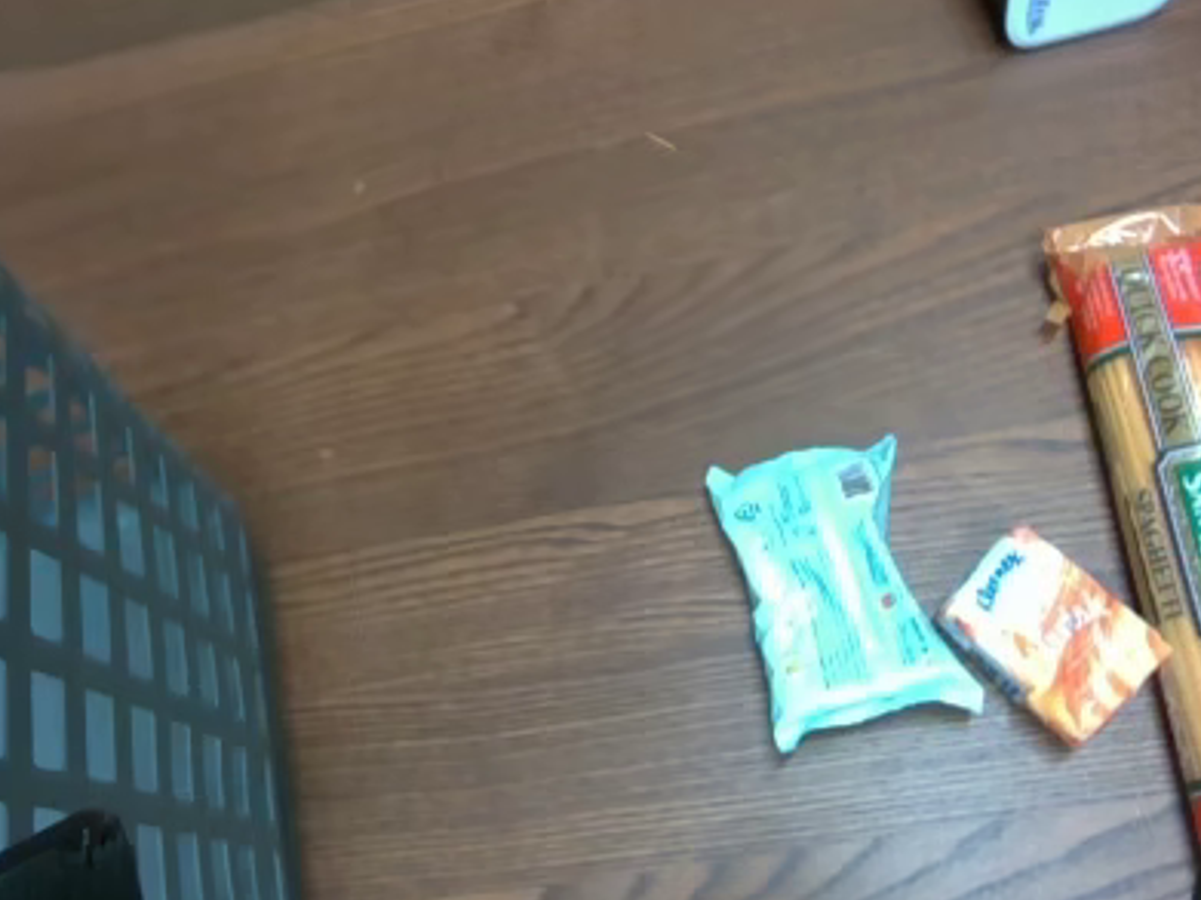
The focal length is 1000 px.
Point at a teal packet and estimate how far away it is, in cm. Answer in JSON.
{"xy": [861, 665], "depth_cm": 39.1}
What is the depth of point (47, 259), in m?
0.580
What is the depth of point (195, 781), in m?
0.327
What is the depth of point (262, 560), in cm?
48.3
